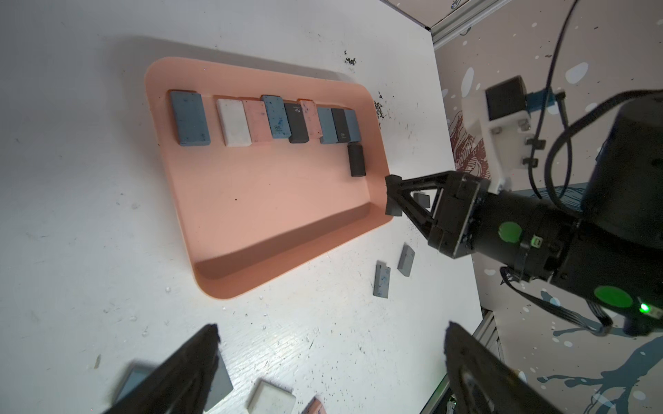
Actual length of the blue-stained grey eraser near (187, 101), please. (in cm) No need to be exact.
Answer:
5 centimetres
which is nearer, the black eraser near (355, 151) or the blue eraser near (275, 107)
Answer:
The blue eraser
